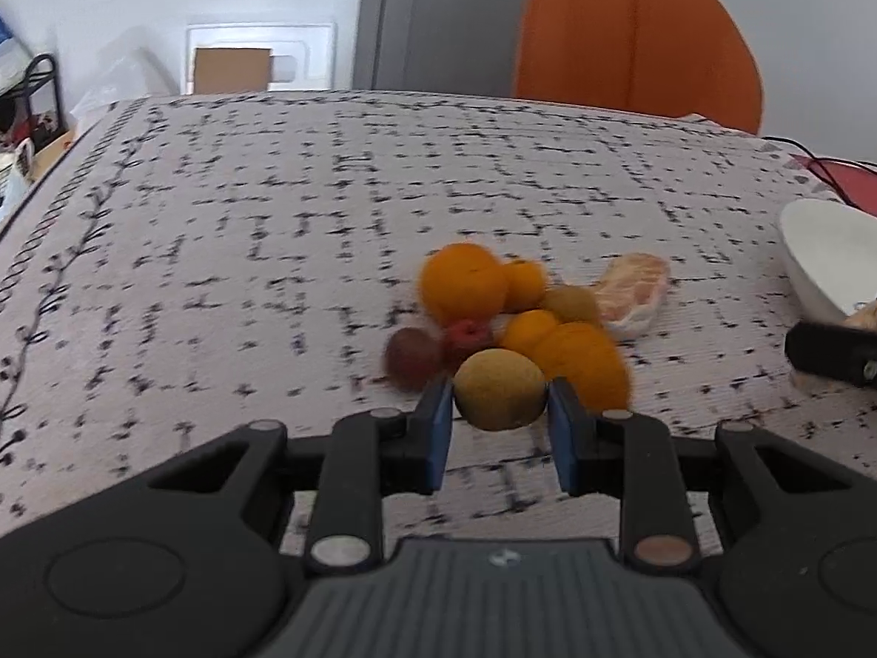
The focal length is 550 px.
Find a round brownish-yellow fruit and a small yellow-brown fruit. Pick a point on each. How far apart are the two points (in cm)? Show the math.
Round brownish-yellow fruit: pixel (498, 385), depth ≈ 14.6 cm
Small yellow-brown fruit: pixel (572, 304), depth ≈ 24.6 cm
Offset in the image plane ≈ 3.5 cm
Depth offset = 24.6 - 14.6 = 10.0 cm
Straight-line distance = sqrt(offset in the image plane^2 + depth offset^2) = sqrt(3.5^2 + 10.0^2) = 10.6 cm
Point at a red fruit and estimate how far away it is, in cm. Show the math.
Pixel: (411, 351)
Edge pixels: (391, 379), (432, 335)
Span in pixels = sqrt((432 - 391)^2 + (379 - 335)^2) = 60 px
Physical span ≈ 2.3 cm
Depth = focal length * physical span / span in pixels = 550 * 2.3 / 60 = 21.1 cm
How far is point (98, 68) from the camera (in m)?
1.294
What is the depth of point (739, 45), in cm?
82.9
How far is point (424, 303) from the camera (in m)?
0.238
